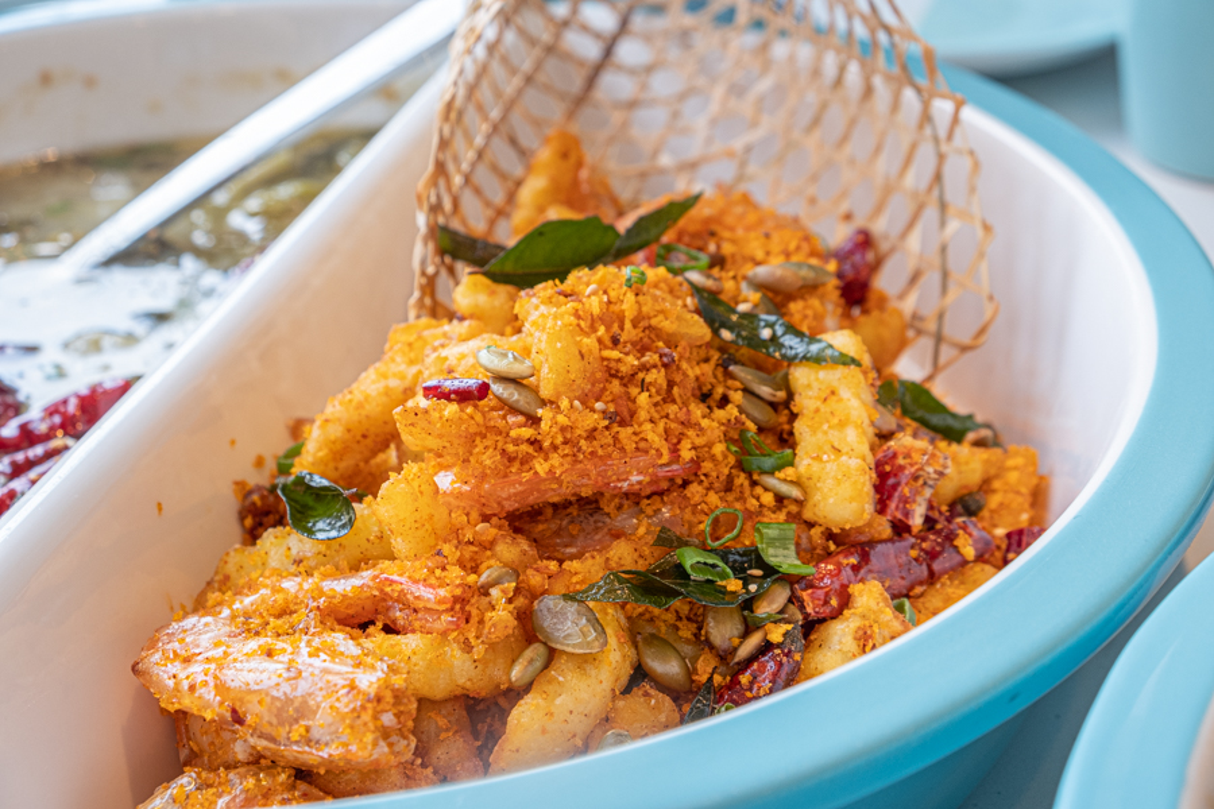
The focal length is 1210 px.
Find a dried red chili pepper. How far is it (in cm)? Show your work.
Location: (890, 565)
Endpoints: (793, 599), (986, 533)
Size in the image = sqrt((986 - 793)^2 + (599 - 533)^2) = 204 px
Real size ≈ 3.5 cm
Distance from the camera = focal length * real size / size in the image = 1210 * 3.5 / 204 = 20.8 cm
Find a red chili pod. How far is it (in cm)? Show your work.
Location: (765, 672)
Endpoints: (718, 707), (804, 642)
Size in the image = sqrt((804 - 718)^2 + (707 - 642)^2) = 108 px
Real size ≈ 1.7 cm
Distance from the camera = focal length * real size / size in the image = 1210 * 1.7 / 108 = 19.0 cm
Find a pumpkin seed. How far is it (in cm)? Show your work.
Location: (789, 275)
Endpoints: (746, 277), (834, 275)
Size in the image = sqrt((834 - 746)^2 + (277 - 275)^2) = 88 px
Real size ≈ 1.7 cm
Distance from the camera = focal length * real size / size in the image = 1210 * 1.7 / 88 = 23.4 cm
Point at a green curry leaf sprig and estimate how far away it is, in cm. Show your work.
Location: (560, 246)
Endpoints: (439, 248), (698, 200)
Size in the image = sqrt((698 - 439)^2 + (248 - 200)^2) = 263 px
Real size ≈ 5.3 cm
Distance from the camera = focal length * real size / size in the image = 1210 * 5.3 / 263 = 24.4 cm
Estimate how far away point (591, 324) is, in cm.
20.2
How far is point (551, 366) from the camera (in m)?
0.194
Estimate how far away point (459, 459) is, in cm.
19.8
